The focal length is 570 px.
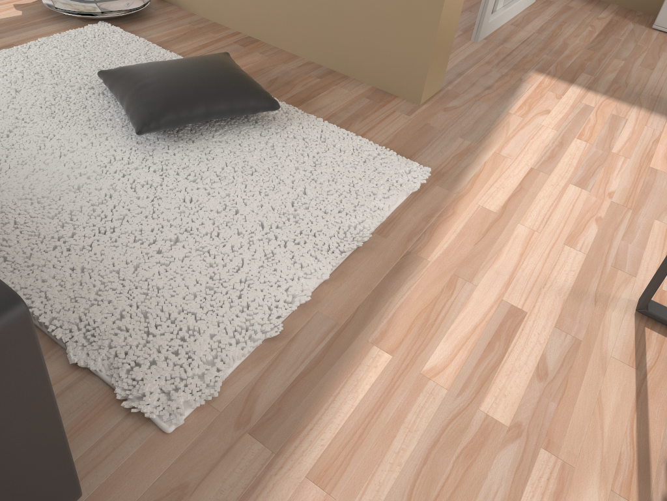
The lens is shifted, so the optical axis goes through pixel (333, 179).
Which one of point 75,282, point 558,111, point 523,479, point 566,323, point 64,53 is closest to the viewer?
point 523,479

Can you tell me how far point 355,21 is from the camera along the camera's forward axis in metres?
2.81

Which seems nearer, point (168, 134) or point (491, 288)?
point (491, 288)

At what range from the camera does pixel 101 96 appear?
2457mm

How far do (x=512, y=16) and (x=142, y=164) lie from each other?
296 centimetres

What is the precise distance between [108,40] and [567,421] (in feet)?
8.59

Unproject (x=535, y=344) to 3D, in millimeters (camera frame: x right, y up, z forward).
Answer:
(597, -485, 1692)

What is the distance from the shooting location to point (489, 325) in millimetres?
1728

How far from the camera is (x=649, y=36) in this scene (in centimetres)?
407

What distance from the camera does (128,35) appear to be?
2.98 m

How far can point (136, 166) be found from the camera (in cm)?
210

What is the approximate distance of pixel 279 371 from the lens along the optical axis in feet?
4.97

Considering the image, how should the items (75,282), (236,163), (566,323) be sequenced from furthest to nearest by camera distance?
1. (236,163)
2. (566,323)
3. (75,282)

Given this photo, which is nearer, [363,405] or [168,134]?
[363,405]

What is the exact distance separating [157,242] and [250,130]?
0.74 metres

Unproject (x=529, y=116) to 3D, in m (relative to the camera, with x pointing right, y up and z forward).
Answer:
(0.98, 0.31, 2.86)

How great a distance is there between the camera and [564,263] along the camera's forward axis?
6.55ft

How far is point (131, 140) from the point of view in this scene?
2.22 m

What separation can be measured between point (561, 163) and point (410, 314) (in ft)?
4.00

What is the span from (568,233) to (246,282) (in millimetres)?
1219

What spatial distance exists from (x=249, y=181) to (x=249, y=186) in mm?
28

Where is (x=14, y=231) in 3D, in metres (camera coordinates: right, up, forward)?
(-0.98, -0.16, 1.76)

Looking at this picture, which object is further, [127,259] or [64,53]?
[64,53]
